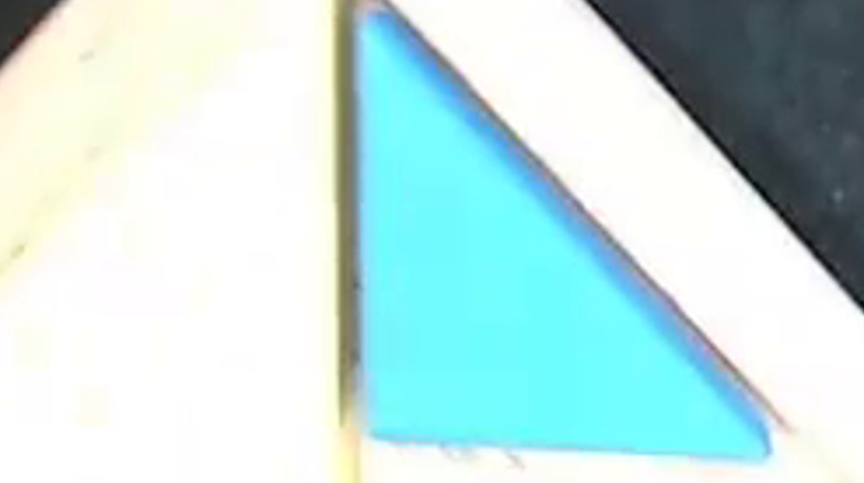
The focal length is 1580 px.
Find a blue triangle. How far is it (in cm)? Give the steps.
Pixel: (512, 334)
Endpoints: (368, 412), (580, 218)
Span in the image = sqrt((580 - 368)^2 + (412 - 218)^2) = 287 px
Real span ≈ 2.5 cm
Depth = focal length * real span / span in the image = 1580 * 2.5 / 287 = 13.8 cm
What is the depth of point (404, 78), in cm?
12.9
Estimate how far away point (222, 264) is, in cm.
13.7
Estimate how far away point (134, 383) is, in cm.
14.1
